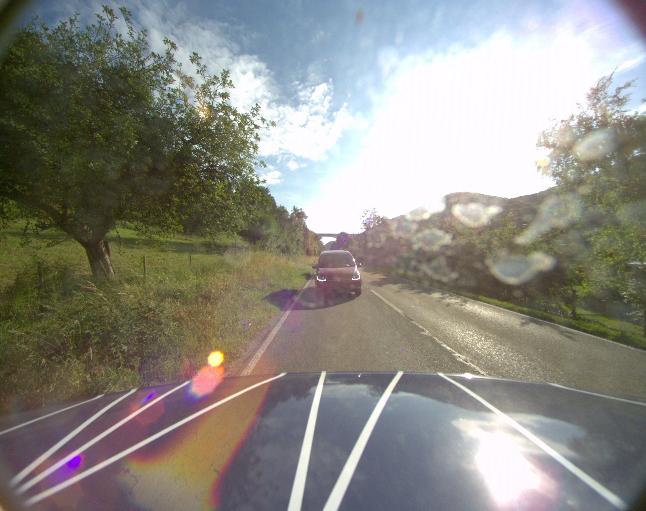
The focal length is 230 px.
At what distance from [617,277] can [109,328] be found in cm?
1625

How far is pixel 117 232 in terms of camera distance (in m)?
5.59

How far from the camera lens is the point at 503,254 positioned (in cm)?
1141

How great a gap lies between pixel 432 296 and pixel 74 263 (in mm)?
15998

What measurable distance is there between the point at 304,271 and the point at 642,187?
1748 cm

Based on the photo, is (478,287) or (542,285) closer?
(542,285)

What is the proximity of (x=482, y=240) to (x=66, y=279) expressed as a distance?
18.1 metres

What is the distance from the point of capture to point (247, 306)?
652 cm

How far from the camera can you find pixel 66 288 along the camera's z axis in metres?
4.78

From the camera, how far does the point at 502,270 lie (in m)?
10.6

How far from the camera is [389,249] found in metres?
29.2

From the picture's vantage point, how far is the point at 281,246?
94.6ft

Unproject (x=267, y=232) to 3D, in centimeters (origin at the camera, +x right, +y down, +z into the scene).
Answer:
(-574, -256, 2289)

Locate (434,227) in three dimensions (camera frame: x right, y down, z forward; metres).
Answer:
(9.02, -2.53, 18.61)

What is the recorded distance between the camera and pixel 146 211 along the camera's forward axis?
8162 mm

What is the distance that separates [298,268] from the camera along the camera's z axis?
23008 millimetres

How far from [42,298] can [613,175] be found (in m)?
18.4

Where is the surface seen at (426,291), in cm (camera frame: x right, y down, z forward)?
(449, 148, 999)

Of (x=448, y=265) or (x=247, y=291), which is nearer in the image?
(x=247, y=291)

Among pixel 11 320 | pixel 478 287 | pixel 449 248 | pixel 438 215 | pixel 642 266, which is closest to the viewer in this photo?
pixel 11 320

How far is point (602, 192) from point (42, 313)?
64.4ft

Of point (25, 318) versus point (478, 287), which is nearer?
point (25, 318)

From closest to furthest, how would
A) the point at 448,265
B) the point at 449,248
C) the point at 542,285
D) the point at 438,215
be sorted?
the point at 542,285 → the point at 449,248 → the point at 448,265 → the point at 438,215
